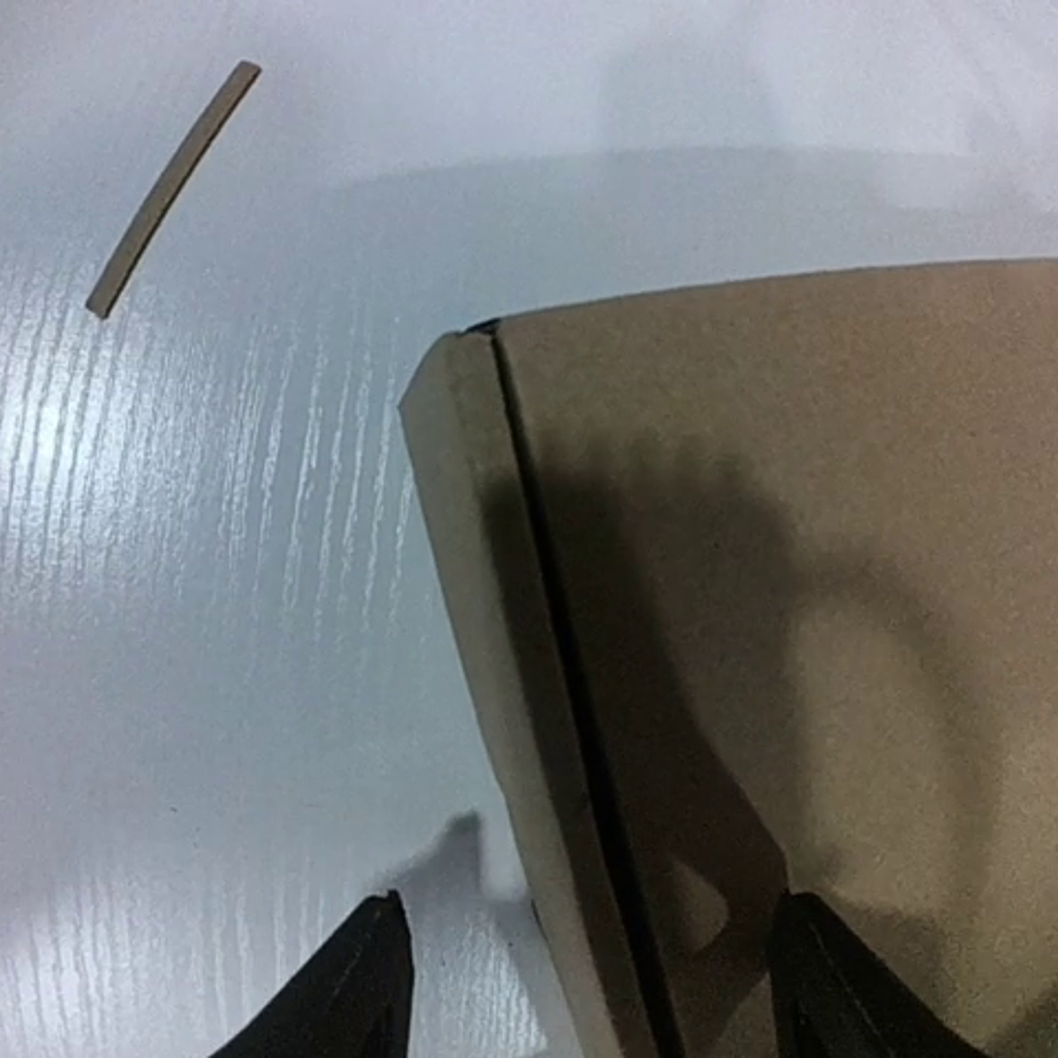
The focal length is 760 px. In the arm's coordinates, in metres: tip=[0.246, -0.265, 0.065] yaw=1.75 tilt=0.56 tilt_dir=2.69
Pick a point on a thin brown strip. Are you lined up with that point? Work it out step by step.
Thin brown strip: at (210, 122)
Where the gripper would land: (579, 932)
Error right in the picture ≈ -0.056 m
Error up in the picture ≈ 0.137 m
Picture right, in the arm's axes = (cos(yaw), sin(yaw)) = (cos(1.75), sin(1.75)) = (-0.178, 0.984)
Picture up, in the arm's axes = (-sin(yaw), cos(yaw)) = (-0.984, -0.178)
Move = error right · picture right + error up · picture up = -0.056 · (-0.178, 0.984) + 0.137 · (-0.984, -0.178) = (-0.125, -0.079) m
Goal = tip + move = (0.246, -0.265) + (-0.125, -0.079) = (0.121, -0.344) m
Length of the move = √((-0.125)² + (-0.079)²) = 0.148 m
Lined up (within 0.02 m)? 0.148 ≥ 0.02, so no
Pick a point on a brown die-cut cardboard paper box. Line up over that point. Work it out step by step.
Brown die-cut cardboard paper box: at (860, 585)
Where the gripper would land: (579, 932)
Error right in the picture ≈ 0.035 m
Error up in the picture ≈ 0.047 m
Picture right, in the arm's axes = (cos(yaw), sin(yaw)) = (cos(1.75), sin(1.75)) = (-0.178, 0.984)
Picture up, in the arm's axes = (-sin(yaw), cos(yaw)) = (-0.984, -0.178)
Move = error right · picture right + error up · picture up = 0.035 · (-0.178, 0.984) + 0.047 · (-0.984, -0.178) = (-0.052, 0.026) m
Goal = tip + move = (0.246, -0.265) + (-0.052, 0.026) = (0.194, -0.239) m
Length of the move = √((-0.052)² + 0.026²) = 0.058 m
Lined up to begin with (within 0.02 m)? 0.058 ≥ 0.02, so no
